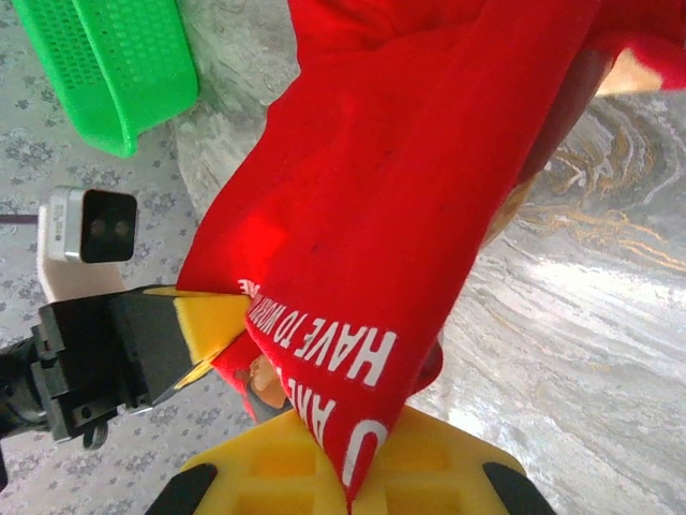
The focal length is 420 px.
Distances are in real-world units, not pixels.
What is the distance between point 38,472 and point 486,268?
708mm

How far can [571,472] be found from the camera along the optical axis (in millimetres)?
284

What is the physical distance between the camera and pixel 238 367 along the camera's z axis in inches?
8.39

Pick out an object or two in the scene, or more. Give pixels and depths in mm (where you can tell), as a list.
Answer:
- printed cloth (364, 269)
- basket (108, 59): 350 mm

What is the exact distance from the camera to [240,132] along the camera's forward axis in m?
0.424

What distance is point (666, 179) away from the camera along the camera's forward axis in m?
0.173

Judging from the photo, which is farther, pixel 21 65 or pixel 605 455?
pixel 21 65

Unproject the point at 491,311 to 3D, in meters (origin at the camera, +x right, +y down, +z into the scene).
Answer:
(0.098, 0.036, 0.277)

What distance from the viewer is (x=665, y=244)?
0.183 m

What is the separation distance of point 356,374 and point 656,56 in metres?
0.158

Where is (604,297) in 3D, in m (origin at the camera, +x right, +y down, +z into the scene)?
(0.134, 0.021, 0.215)

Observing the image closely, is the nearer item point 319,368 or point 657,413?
point 319,368

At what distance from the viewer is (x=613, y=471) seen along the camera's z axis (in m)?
0.257

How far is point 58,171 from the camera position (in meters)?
0.559

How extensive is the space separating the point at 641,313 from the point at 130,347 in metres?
0.263

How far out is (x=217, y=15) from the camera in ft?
1.203

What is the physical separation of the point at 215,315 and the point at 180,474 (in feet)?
0.526

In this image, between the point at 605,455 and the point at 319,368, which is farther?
the point at 605,455
